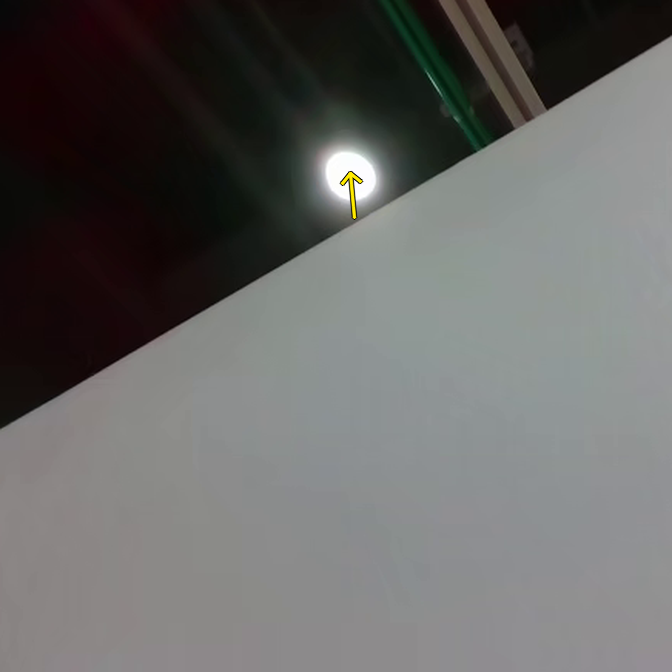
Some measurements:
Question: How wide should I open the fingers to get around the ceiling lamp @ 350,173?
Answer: 22 centimetres

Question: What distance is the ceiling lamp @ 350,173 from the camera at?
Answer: 383 centimetres

